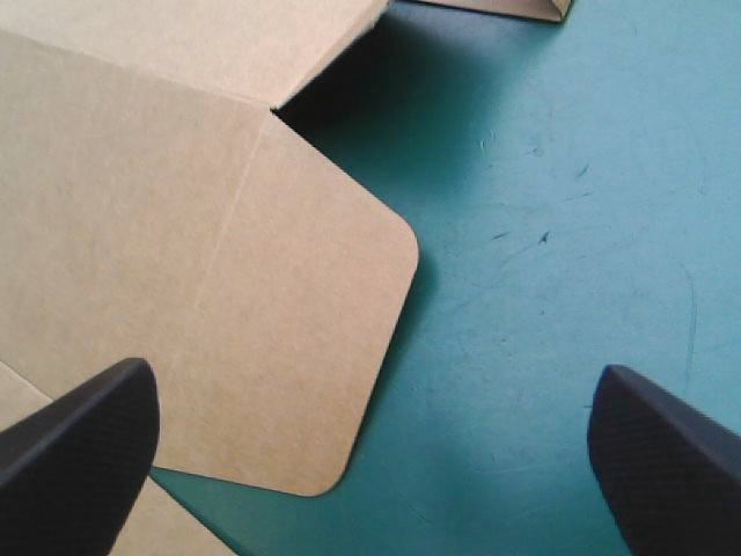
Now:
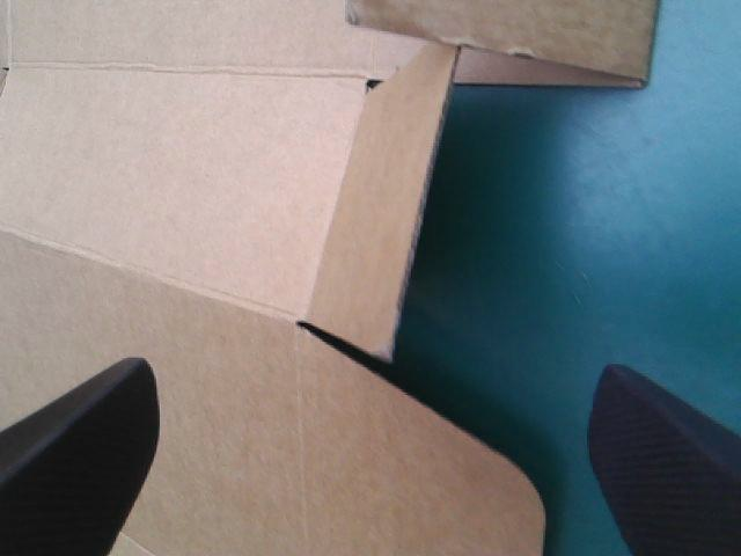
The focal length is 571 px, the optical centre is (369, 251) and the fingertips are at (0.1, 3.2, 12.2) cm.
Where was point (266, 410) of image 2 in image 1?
[208, 186]
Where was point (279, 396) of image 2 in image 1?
[227, 172]
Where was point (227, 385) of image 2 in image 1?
[180, 165]
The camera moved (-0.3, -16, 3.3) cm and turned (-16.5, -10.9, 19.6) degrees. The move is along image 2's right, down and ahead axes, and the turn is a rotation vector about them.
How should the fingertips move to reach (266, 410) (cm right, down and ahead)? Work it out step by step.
In image 1: (208, 186)
Lens distortion: small
Without the rotation = (208, 186) rotated by (16.5, 10.9, -19.6) degrees = (272, 61)
Disparity in y = 61 - 410 = -349 px
Pixels from centre = 61 - 251 = -190 px
Depth = (focal length · move down - pixels from centre · move ahead) / disparity = (571 · (-16) - (-190) · 3.3) / (-349) = (-9136 - (-627)) / (-349) = -8509 / (-349) = 24.4 cm
Right of the camera = (x - centre x) · depth / focal length = (266 - 369) · 24.4 / 571 = -4.4 cm
Down from the camera = (y - centre y) · depth / focal length = (410 - 251) · 24.4 / 571 = 6.8 cm
From the fingertips = (right, down, depth) - fingertips = (-4.4, 6.8, 24.4) - (0.1, 3.2, 12.2) = (-4.5, 3.6, 12.2) cm
Between the fingers? no
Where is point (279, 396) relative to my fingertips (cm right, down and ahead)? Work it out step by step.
In image 1: (227, 172)
Lens distortion: small
Without the rotation = (227, 172) rotated by (16.5, 10.9, -19.6) degrees = (283, 39)
Disparity in y = 39 - 396 = -357 px
Pixels from centre = 39 - 251 = -212 px
Depth = (focal length · move down - pixels from centre · move ahead) / disparity = (571 · (-16) - (-212) · 3.3) / (-357) = (-9136 - (-699.6)) / (-357) = -8436.4 / (-357) = 23.6 cm
Right of the camera = (x - centre x) · depth / focal length = (279 - 369) · 23.6 / 571 = -3.7 cm
Down from the camera = (y - centre y) · depth / focal length = (396 - 251) · 23.6 / 571 = 6.0 cm
From the fingertips = (right, down, depth) - fingertips = (-3.7, 6.0, 23.6) - (0.1, 3.2, 12.2) = (-3.8, 2.8, 11.4) cm
Between the fingers? no
